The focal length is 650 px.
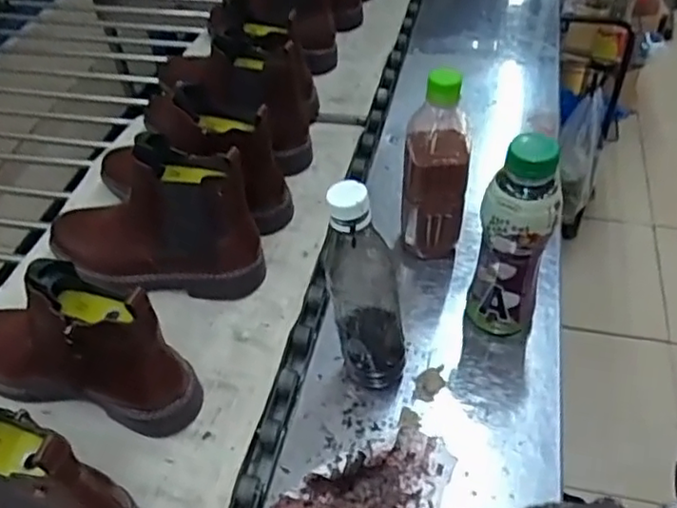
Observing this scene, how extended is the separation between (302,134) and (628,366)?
1.030 meters

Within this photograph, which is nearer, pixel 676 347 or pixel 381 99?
pixel 381 99

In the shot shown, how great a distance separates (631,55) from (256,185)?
0.987 meters

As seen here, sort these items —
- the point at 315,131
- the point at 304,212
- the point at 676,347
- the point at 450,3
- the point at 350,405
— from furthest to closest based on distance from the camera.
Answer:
the point at 676,347 → the point at 450,3 → the point at 315,131 → the point at 304,212 → the point at 350,405

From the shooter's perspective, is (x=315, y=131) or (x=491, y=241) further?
(x=315, y=131)

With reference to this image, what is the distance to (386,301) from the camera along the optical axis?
51.9cm

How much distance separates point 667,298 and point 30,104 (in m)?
1.482

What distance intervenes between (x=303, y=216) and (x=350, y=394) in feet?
0.905

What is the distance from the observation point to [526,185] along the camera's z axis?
508mm

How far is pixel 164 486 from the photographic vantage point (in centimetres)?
56.5

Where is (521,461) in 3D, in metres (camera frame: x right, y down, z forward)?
(0.151, 0.171, 0.536)

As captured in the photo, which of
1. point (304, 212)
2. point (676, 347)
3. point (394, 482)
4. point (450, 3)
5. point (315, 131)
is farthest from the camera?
point (676, 347)

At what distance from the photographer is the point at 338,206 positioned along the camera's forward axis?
1.473 ft

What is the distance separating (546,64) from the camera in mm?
1003

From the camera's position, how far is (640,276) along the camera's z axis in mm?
1663

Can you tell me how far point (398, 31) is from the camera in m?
1.079

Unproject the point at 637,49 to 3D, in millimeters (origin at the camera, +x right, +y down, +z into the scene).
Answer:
(614, -419, 1336)

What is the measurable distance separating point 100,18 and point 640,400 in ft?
4.530

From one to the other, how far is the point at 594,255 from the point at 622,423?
452 millimetres

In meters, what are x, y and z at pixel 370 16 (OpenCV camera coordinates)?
(0.055, -0.412, 1.130)

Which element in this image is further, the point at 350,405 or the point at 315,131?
the point at 315,131

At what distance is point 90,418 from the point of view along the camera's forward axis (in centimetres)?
60.5

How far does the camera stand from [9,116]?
99.5 cm
